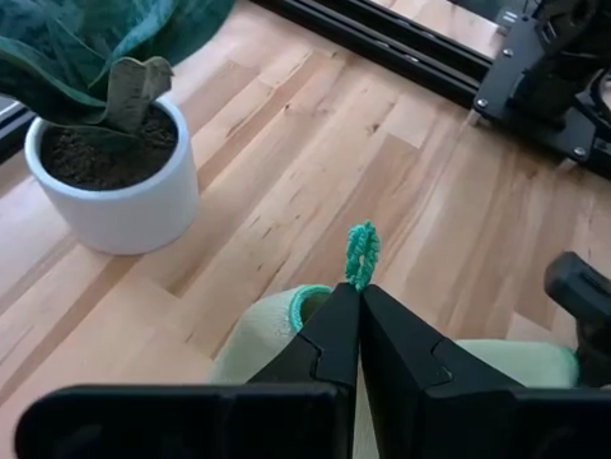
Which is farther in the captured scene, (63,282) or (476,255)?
(476,255)

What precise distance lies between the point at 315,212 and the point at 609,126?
334mm

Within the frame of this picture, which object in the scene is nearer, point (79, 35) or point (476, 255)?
point (79, 35)

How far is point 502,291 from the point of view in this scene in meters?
0.336

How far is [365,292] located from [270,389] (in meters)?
0.064

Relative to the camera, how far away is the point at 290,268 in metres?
0.325

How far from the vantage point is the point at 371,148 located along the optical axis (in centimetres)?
40.0

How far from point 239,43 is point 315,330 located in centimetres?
44.5

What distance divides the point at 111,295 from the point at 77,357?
0.149 feet

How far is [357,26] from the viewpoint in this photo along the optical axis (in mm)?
479

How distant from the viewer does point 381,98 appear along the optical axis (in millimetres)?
438

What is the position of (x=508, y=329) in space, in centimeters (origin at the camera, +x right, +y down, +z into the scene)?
(16.3, 8.0, 31.9)

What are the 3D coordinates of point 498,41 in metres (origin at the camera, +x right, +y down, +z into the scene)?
(0.245, -0.238, 0.508)

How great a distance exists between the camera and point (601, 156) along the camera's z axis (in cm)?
40.7

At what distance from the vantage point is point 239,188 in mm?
358

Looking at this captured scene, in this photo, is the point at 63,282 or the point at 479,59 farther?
the point at 479,59

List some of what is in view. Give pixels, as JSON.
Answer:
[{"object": "teal hem", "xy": [360, 255]}]

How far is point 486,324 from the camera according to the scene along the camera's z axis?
32.0cm
